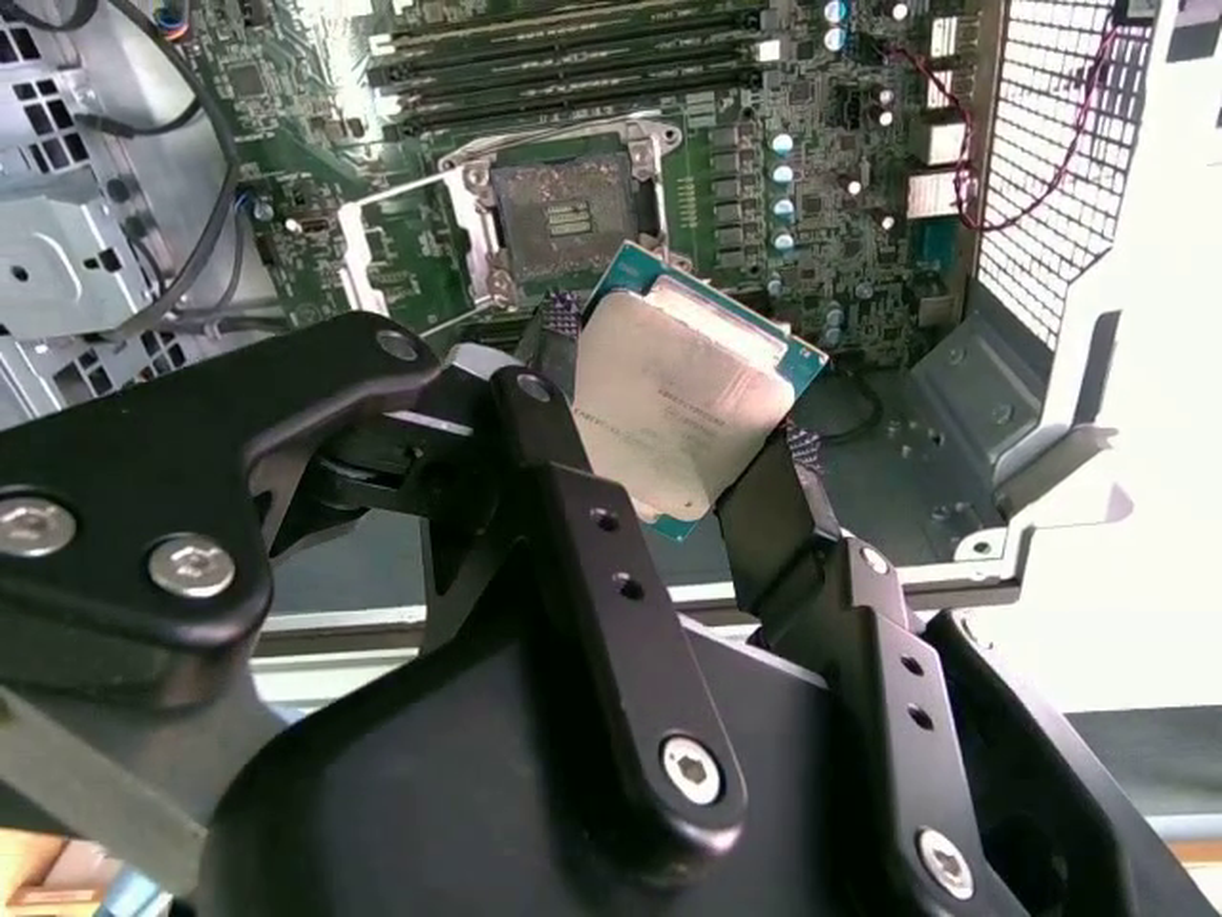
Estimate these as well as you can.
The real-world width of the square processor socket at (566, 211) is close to 5.8 cm.
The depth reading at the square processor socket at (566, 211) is 32.8 cm.
